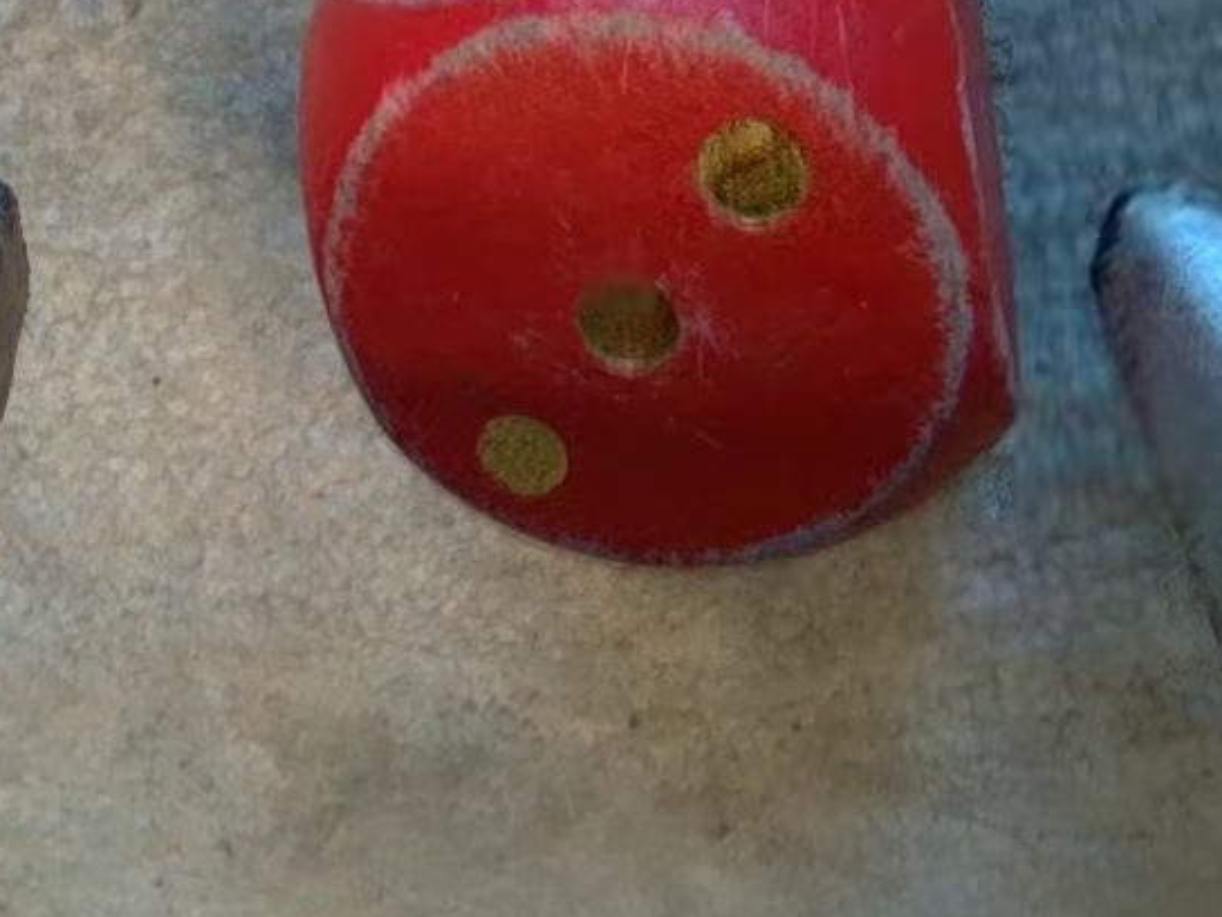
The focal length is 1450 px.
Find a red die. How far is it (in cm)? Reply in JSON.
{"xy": [653, 140], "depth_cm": 9.7}
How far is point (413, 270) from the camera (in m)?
0.107
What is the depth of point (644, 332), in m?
0.104
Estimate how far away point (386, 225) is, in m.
0.106
